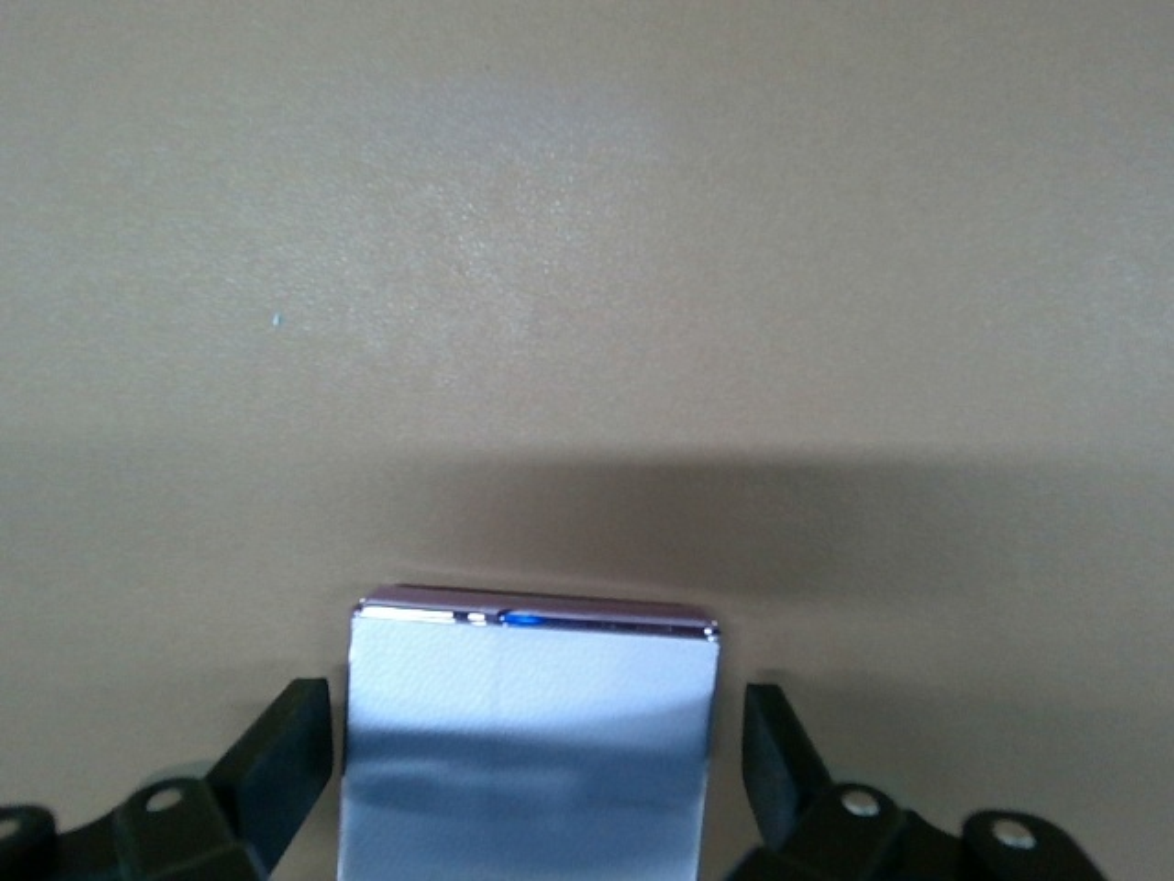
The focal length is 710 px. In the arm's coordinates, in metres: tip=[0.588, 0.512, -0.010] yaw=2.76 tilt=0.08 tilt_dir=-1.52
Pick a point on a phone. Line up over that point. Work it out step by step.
Phone: pixel (532, 753)
Where the gripper would land: (544, 701)
Error right in the picture ≈ 0.000 m
Error up in the picture ≈ 0.000 m
Picture right, in the arm's axes = (cos(yaw), sin(yaw)) = (cos(2.76), sin(2.76)) = (-0.928, 0.372)
Picture up, in the arm's axes = (-sin(yaw), cos(yaw)) = (-0.372, -0.928)
Move = error right × picture right + error up × picture up = 0.000 × (-0.928, 0.372) + 0.000 × (-0.372, -0.928) = (0.000, 0.000) m
Goal = tip + move = (0.588, 0.512) + (0.000, 0.000) = (0.588, 0.512) m
Length of the move = √(0.000² + 0.000²) = 0.000 m
Lined up already (within 0.02 m)? 0.000 < 0.02, so yes
